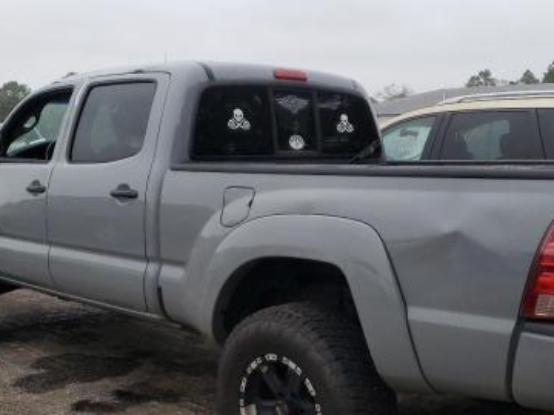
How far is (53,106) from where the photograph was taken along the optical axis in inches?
188

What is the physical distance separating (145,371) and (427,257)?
293 cm

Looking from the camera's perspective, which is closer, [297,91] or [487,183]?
[487,183]

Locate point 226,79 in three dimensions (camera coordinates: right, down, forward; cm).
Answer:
(-25, -64, 394)

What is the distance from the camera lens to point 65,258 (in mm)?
4299

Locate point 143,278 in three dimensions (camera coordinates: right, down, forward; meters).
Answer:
(-0.65, 0.35, 3.76)

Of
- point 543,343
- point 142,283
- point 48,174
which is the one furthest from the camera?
point 48,174

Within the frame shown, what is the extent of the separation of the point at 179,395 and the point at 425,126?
3.46 m

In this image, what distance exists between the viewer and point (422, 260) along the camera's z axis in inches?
100

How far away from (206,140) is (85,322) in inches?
122

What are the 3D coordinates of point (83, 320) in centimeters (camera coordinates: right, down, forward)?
(-161, 95, 645)

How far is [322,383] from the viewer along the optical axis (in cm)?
276

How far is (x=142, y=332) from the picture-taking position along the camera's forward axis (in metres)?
5.98

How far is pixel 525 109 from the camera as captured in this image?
6015 mm

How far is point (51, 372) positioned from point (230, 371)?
2.24m

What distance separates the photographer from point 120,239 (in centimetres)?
392

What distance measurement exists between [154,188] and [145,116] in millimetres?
475

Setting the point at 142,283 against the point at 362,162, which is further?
the point at 362,162

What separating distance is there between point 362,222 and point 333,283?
53 centimetres

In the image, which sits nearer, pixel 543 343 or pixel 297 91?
pixel 543 343

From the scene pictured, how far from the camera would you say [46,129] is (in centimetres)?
479

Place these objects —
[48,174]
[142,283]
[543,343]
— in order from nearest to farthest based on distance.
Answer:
[543,343]
[142,283]
[48,174]

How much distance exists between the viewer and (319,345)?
281cm
